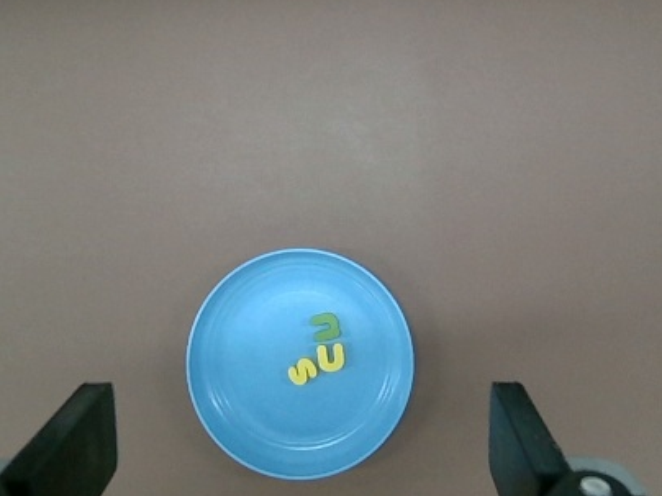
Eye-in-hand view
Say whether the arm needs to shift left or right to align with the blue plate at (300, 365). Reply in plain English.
Relative to the end effector, the blue plate falls on the left.
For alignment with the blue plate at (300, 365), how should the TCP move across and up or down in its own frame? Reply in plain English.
To center the blue plate at (300, 365) on the tool axis, the gripper moves 30mm left and 160mm down.
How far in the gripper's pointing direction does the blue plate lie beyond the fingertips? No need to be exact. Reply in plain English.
The approach-axis offset between the TCP and the blue plate is 390mm.
